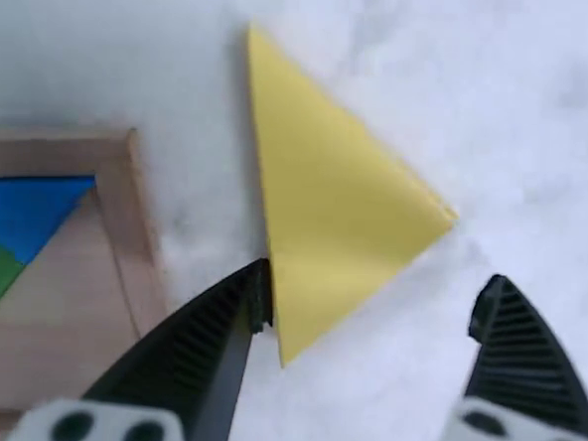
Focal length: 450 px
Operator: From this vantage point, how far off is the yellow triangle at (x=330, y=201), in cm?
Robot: 11.8 cm
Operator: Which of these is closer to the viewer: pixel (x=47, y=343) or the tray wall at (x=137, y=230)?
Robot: The tray wall at (x=137, y=230)
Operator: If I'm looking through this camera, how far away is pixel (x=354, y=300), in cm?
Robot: 13.2 cm
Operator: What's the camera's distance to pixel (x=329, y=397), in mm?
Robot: 176 mm
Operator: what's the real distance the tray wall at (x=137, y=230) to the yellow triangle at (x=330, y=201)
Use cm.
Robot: 5.6 cm
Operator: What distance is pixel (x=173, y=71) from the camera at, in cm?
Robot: 10.8 cm
